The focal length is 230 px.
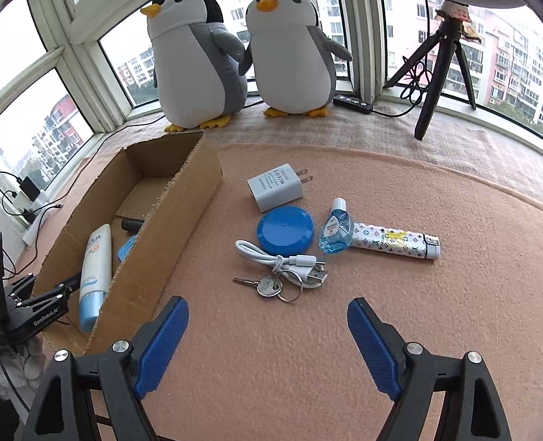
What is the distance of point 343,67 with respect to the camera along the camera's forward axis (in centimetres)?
34.8

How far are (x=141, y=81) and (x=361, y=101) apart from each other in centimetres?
59.3

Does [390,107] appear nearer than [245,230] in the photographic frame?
No

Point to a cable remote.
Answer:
(353,105)

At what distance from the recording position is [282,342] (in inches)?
5.99

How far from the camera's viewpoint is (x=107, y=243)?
0.723 ft

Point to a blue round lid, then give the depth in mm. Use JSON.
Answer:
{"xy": [285, 231], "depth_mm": 195}

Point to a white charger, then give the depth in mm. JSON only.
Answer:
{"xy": [275, 191], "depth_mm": 216}

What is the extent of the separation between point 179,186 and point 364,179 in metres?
0.185

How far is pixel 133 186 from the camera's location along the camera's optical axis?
0.308 meters

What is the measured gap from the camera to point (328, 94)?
1.004 ft

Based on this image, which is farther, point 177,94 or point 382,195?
point 177,94

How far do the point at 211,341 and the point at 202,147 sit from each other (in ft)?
0.588

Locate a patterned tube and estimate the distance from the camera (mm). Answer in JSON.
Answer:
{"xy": [394, 242], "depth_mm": 170}

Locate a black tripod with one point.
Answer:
(443,65)

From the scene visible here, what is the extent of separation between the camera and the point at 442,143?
0.250 meters

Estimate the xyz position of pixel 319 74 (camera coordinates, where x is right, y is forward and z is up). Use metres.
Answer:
(0.068, 0.279, 0.208)

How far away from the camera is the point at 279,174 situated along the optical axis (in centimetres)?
22.6

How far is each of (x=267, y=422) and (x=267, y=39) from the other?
41.8 centimetres

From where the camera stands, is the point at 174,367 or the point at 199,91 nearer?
the point at 174,367

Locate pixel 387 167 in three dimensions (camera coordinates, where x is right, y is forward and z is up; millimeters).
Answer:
(131, 237, 62)

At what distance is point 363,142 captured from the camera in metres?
0.272

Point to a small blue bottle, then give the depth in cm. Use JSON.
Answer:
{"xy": [334, 231], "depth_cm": 17.6}
